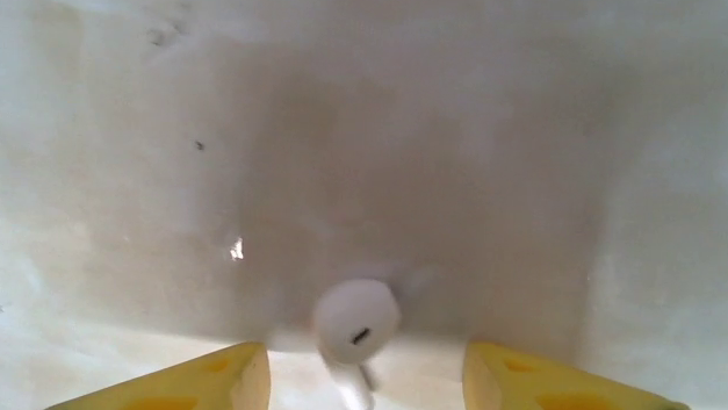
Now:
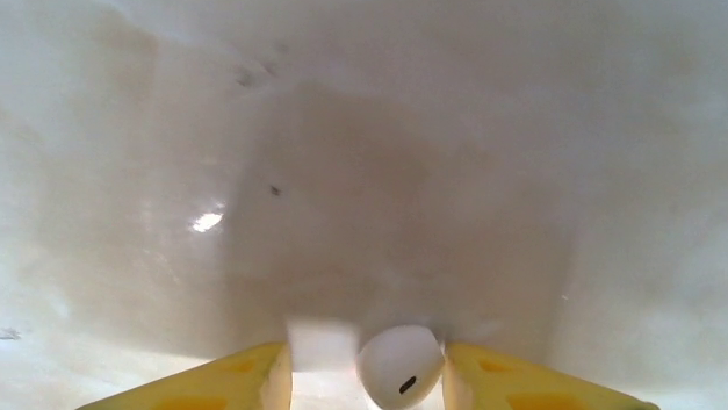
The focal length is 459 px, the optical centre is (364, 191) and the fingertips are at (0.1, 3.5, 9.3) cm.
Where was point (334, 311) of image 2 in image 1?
[274, 265]
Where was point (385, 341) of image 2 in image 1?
[335, 295]
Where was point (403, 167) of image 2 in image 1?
[312, 111]
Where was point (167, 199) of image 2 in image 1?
[106, 164]
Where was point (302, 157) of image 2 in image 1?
[218, 110]
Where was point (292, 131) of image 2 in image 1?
[205, 85]
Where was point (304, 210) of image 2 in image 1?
[228, 163]
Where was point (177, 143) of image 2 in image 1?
[107, 108]
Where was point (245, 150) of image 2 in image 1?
[167, 108]
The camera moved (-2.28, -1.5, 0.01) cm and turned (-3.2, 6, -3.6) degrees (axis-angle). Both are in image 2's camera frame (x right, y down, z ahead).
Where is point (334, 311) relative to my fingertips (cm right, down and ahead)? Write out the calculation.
Match in image 1: (274, 265)
Lens distortion: small
Corrected for the turn = (274, 265) rotated by (3.2, -6, 3.6) degrees = (220, 233)
Disparity in x = 220 - 334 = -114 px
Pixels from centre = 220 - 364 = -144 px
Depth = (focal length × move right - pixels from centre × move ahead) / disparity = (459 × (-2.28) - (-144) × 0.01) / (-114) = (-1046.52 - (-1.44)) / (-114) = -1045.08 / (-114) = 9.2 cm
Right of the camera = (x - centre x) × depth / focal length = (334 - 364) × 9.2 / 459 = -0.6 cm
Down from the camera = (y - centre y) × depth / focal length = (311 - 191) × 9.2 / 459 = 2.4 cm
From the fingertips = (right, down, depth) - fingertips = (-0.6, 2.4, 9.2) - (0.1, 3.5, 9.3) = (-0.7, -1.1, -0.1) cm
Would the fingertips close on that exact spot? maybe
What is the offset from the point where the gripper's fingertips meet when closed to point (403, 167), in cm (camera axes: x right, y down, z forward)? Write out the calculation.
Match in image 1: (312, 111)
Lens distortion: small
Corrected for the turn = (312, 111) rotated by (3.2, -6, 3.6) degrees = (268, 78)
Disparity in x = 268 - 403 = -135 px
Pixels from centre = 268 - 364 = -96 px
Depth = (focal length × move right - pixels from centre × move ahead) / disparity = (459 × (-2.28) - (-96) × 0.01) / (-135) = (-1046.52 - (-0.96)) / (-135) = -1045.56 / (-135) = 7.7 cm
Right of the camera = (x - centre x) × depth / focal length = (403 - 364) × 7.7 / 459 = 0.7 cm
Down from the camera = (y - centre y) × depth / focal length = (167 - 191) × 7.7 / 459 = -0.4 cm
From the fingertips = (right, down, depth) - fingertips = (0.7, -0.4, 7.7) - (0.1, 3.5, 9.3) = (0.6, -3.9, -1.6) cm
Would the fingertips close on that exact spot? no
